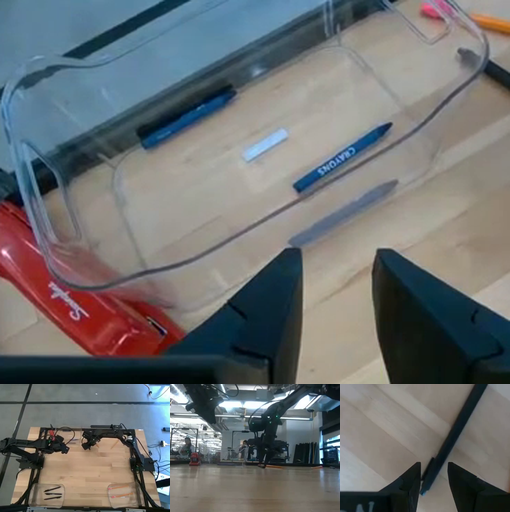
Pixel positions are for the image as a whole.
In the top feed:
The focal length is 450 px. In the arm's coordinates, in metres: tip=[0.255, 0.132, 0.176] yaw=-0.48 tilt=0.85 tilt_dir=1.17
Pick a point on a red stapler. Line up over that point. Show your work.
Red stapler: pixel (57, 297)
Spot straight below the gripper: (341, 377)
Error right in the picture ≈ -0.162 m
Error up in the picture ≈ 0.038 m
Picture right, in the arm's axes = (cos(yaw), sin(yaw)) = (cos(-0.48), sin(-0.48)) = (0.887, -0.462)
Picture up, in the arm's axes = (-sin(yaw), cos(yaw)) = (0.462, 0.887)
Move = error right × picture right + error up × picture up = -0.162 × (0.887, -0.462) + 0.038 × (0.462, 0.887) = (-0.126, 0.109) m
New position = tip + move = (0.255, 0.132) + (-0.126, 0.109) = (0.129, 0.241) m
Distance to move = √((-0.126)² + 0.109²) = 0.167 m
Lined up to begin with (within 0.02 m)? 0.167 ≥ 0.02, so no
